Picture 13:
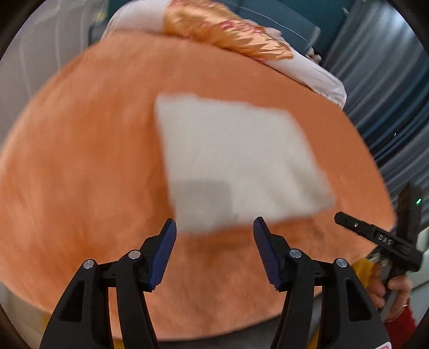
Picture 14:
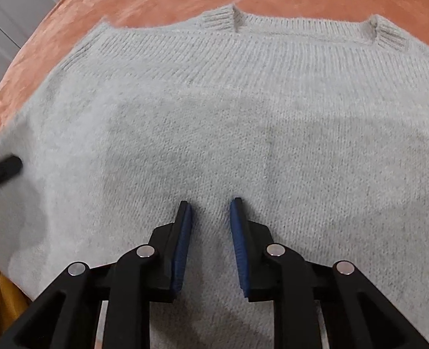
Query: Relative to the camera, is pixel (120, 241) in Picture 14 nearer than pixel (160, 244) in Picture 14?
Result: nope
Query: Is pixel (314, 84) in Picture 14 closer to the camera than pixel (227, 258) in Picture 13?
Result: yep
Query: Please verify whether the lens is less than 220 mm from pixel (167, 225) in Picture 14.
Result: yep
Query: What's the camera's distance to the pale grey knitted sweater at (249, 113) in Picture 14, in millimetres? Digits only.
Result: 125
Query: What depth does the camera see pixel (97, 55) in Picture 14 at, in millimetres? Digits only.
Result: 173
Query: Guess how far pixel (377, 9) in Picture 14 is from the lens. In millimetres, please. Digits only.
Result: 139
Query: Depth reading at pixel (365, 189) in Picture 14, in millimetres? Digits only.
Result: 100
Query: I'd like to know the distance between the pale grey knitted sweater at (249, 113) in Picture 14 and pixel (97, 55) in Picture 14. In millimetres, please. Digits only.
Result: 155
